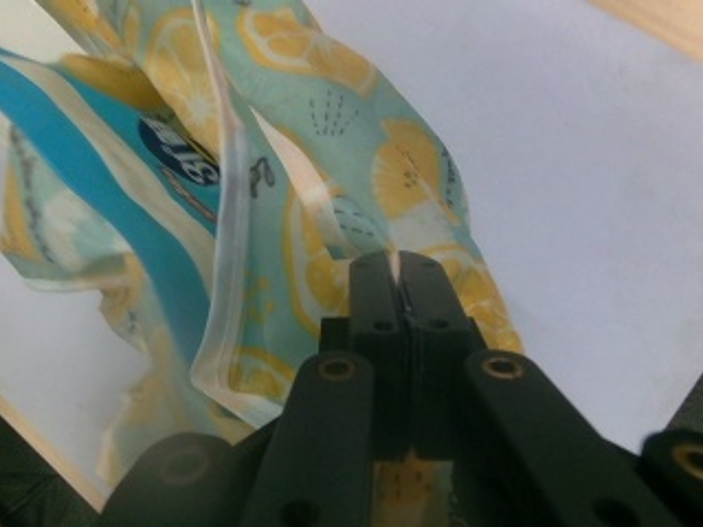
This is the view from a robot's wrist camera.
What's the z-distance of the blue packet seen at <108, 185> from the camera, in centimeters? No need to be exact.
Close to 11cm.
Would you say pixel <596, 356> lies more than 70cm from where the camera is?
no
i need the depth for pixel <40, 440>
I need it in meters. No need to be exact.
Depth: 0.36m.
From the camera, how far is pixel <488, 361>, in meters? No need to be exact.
It's 0.07m away.
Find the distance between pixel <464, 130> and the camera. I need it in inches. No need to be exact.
Estimated at 14in.
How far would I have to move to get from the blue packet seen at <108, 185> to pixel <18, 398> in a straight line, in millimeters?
Straight line: 350mm.
